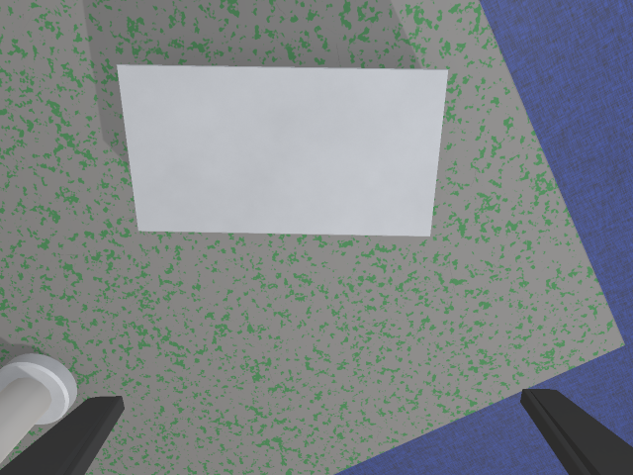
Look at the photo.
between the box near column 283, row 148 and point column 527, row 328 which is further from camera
Point column 527, row 328.

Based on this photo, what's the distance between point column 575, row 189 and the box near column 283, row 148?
105.6 cm.

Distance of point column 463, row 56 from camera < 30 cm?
No.

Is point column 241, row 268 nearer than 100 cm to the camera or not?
Yes.

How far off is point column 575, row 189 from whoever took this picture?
110.1 cm.

